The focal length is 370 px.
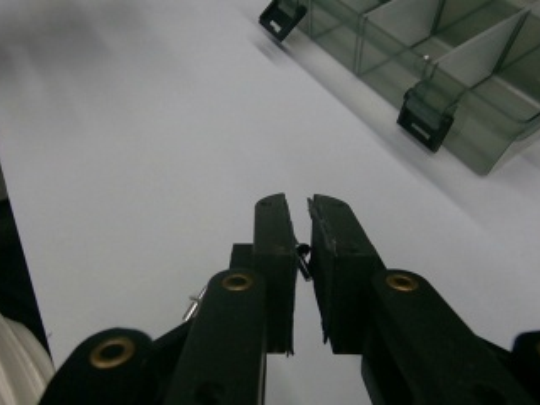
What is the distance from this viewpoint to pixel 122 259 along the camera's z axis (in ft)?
0.60

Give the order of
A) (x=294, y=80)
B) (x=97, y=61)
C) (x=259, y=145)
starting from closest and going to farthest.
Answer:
(x=259, y=145)
(x=294, y=80)
(x=97, y=61)

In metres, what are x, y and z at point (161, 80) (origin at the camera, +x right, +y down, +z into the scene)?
(-0.074, -0.083, 0.248)

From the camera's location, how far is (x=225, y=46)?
0.852 ft

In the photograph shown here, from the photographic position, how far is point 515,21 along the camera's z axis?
182mm

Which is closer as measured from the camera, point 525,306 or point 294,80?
point 525,306

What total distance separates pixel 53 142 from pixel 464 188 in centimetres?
24.1

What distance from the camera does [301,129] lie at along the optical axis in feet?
0.70

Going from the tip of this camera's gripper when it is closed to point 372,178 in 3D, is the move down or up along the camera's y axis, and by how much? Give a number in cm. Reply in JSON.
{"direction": "up", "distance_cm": 2.1}

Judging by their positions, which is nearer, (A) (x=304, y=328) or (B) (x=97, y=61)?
(A) (x=304, y=328)

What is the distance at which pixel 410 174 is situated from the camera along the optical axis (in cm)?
19.0

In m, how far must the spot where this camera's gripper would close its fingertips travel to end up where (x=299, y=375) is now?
0.07

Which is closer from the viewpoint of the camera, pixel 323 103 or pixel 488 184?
pixel 488 184

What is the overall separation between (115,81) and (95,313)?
0.16 m

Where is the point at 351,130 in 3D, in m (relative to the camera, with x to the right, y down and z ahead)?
(0.047, -0.041, 0.209)

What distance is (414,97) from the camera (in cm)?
18.0

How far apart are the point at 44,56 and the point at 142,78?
3.58 inches

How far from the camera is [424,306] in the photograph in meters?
0.07

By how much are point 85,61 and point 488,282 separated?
291 mm

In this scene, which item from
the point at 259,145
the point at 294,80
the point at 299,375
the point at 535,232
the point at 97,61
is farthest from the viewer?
the point at 97,61

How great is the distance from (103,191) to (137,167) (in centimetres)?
2.3

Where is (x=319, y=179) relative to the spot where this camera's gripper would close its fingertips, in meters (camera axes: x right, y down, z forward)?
(0.018, -0.021, 0.083)

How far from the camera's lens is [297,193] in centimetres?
19.2

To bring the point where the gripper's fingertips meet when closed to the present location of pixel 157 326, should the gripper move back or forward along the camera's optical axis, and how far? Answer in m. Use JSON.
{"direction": "forward", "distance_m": 0.051}

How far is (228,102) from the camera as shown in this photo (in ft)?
0.76

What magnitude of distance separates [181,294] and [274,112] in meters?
0.12

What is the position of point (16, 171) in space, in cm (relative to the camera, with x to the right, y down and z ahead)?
(-15.5, -1.9, 22.1)
